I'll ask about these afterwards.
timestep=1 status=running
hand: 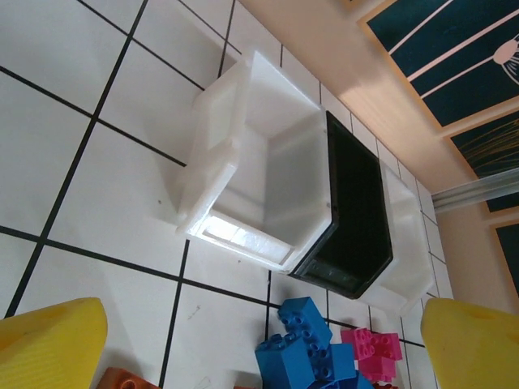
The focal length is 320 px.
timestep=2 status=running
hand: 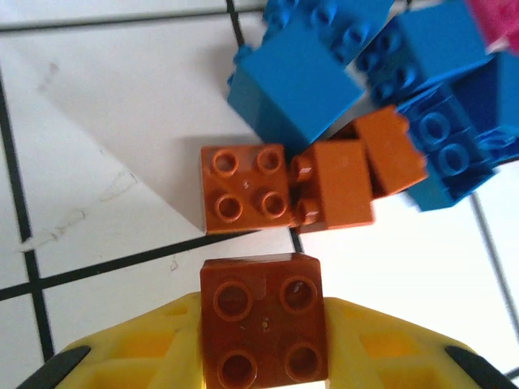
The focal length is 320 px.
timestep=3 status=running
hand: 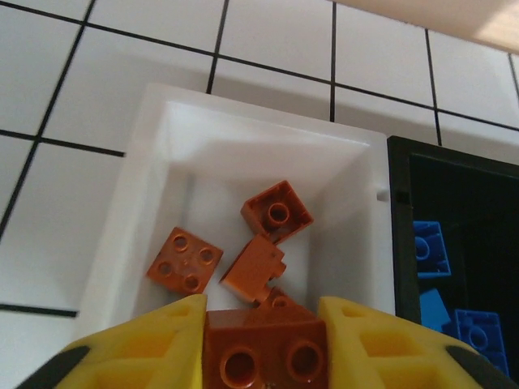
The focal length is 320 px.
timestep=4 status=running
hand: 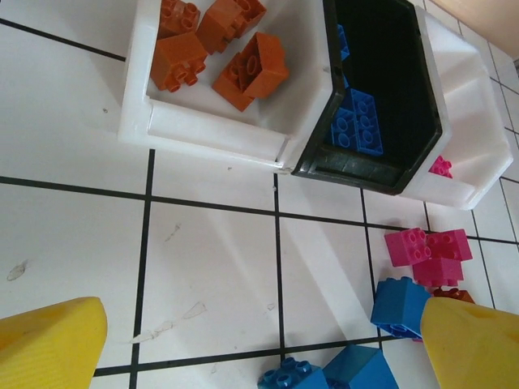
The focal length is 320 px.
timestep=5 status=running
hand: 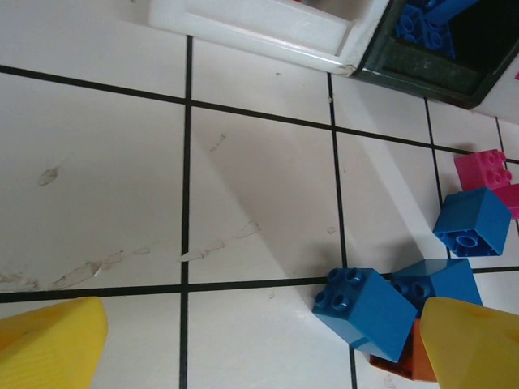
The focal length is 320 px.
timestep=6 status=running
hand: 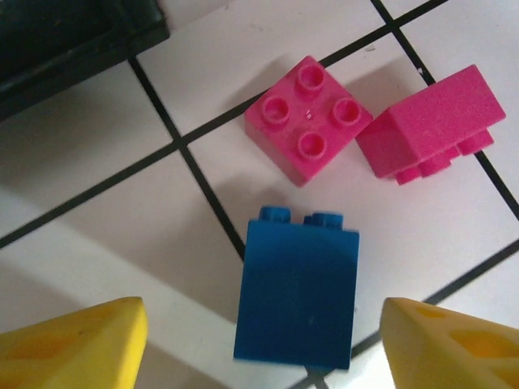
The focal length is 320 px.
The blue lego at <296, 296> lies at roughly eighty-eight millimetres from the camera.
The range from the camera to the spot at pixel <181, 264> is one hundred nineteen millimetres.
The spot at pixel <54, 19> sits eighty-eight millimetres from the camera.
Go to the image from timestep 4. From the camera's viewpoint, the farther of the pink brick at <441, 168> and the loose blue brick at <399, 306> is the pink brick.
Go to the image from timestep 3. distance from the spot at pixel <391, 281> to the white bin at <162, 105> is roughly one hundred twenty-six millimetres
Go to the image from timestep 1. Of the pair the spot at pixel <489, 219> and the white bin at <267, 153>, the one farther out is the spot at pixel <489, 219>.
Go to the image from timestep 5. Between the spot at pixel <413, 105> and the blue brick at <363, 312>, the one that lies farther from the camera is the spot at pixel <413, 105>.
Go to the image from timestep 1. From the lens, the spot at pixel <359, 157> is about four hundred nine millimetres away.
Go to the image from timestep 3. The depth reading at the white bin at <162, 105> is one hundred forty-two millimetres.
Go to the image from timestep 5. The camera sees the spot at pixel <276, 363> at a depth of one hundred seventy millimetres.
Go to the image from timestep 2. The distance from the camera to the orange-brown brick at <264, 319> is eighty-two millimetres.
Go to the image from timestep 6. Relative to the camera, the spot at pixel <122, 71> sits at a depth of one hundred twenty-seven millimetres.
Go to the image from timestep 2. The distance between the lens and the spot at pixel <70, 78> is one hundred twenty-eight millimetres.
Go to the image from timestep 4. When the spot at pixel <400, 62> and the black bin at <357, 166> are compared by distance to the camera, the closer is the black bin at <357, 166>.
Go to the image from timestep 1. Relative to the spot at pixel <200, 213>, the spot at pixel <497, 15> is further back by two hundred twenty-nine millimetres.
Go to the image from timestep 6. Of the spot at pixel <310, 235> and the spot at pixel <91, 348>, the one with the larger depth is the spot at pixel <310, 235>.
